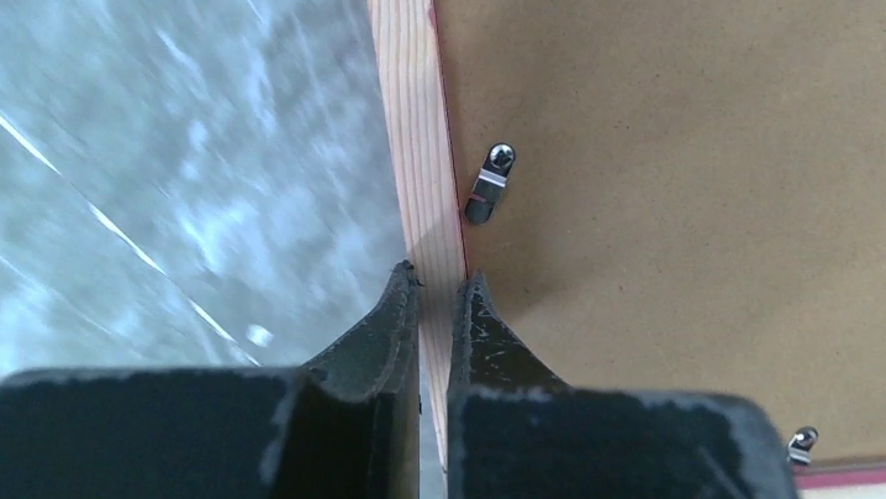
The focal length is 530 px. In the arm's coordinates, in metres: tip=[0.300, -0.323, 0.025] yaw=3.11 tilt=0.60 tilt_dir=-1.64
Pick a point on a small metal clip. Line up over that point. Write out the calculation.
Small metal clip: pixel (491, 179)
Spot straight below the gripper: (448, 266)
Gap right in the image ≈ 0.011 m
Gap up in the image ≈ 0.027 m
Image right, in the arm's axes = (cos(yaw), sin(yaw)) = (cos(3.11), sin(3.11)) = (-1.000, 0.032)
Image up, in the arm's axes = (-sin(yaw), cos(yaw)) = (-0.032, -1.000)
Move = gap right × image right + gap up × image up = 0.011 × (-1.000, 0.032) + 0.027 × (-0.032, -1.000) = (-0.012, -0.027) m
New position = tip + move = (0.300, -0.323) + (-0.012, -0.027) = (0.288, -0.350) m
Length of the move = √((-0.012)² + (-0.027)²) = 0.030 m
Lined up already (within 0.02 m)? 0.030 ≥ 0.02, so no
